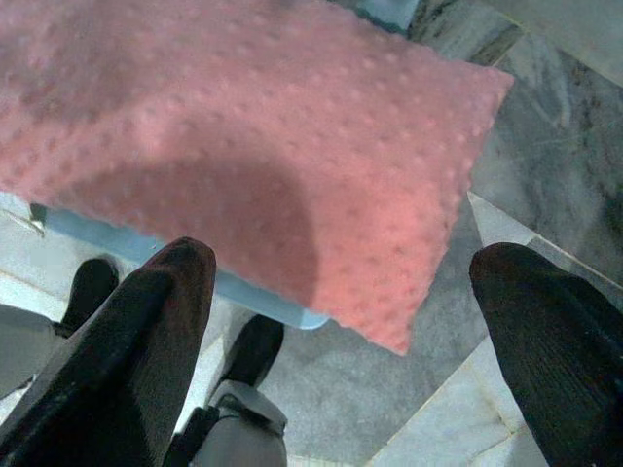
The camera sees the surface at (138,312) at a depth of 64 millimeters.
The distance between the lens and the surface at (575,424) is 65 millimeters.
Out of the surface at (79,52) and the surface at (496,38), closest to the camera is the surface at (79,52).
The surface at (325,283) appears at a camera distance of 287 millimeters.
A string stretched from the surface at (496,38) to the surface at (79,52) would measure 657 millimeters.
